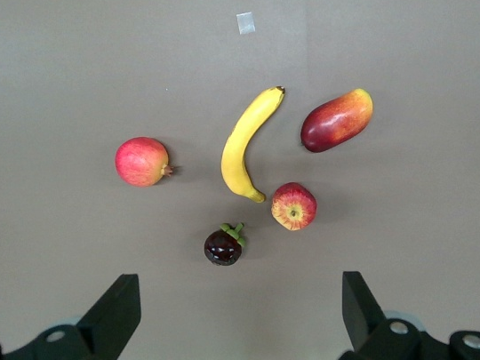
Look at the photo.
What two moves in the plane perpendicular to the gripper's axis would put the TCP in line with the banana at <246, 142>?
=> 0.7 inches left / 1.6 inches up
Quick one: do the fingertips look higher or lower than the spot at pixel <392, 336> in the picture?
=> higher
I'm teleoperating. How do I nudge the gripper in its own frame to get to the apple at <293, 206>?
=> 2.1 inches right / 2.1 inches down / 13.8 inches forward
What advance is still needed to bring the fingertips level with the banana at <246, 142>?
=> around 14.9 inches
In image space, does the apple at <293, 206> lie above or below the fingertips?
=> above
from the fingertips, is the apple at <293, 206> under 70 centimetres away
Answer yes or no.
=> yes
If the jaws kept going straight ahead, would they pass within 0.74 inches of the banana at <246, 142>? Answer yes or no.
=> no
